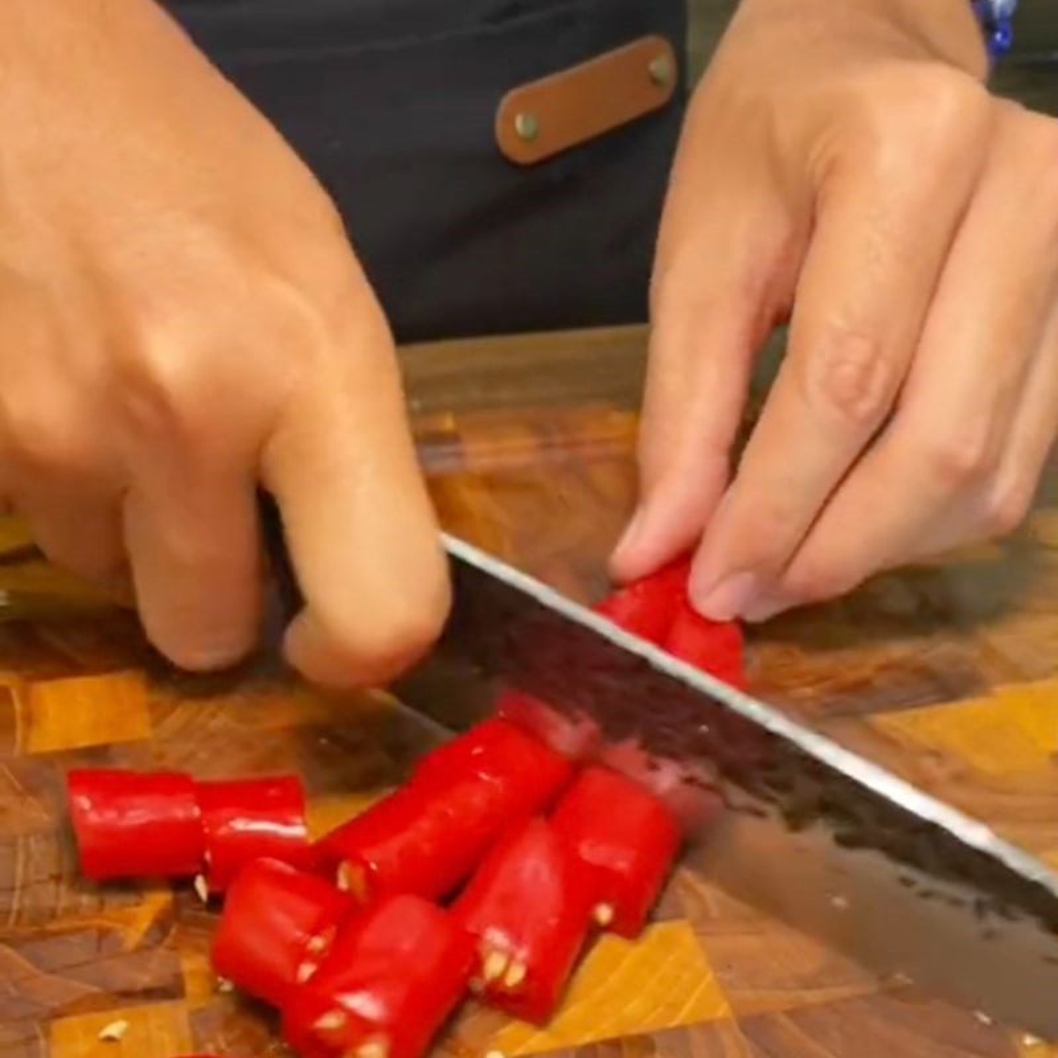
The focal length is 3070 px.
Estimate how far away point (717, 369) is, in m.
0.522
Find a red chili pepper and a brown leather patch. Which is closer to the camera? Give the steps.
Red chili pepper: at (445, 813), depth ~ 49.1 cm
Brown leather patch: at (586, 101), depth ~ 63.9 cm
Compare the depths: 49.1 < 63.9
Closer to the camera: red chili pepper
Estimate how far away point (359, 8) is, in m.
0.617
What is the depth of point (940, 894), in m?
0.475
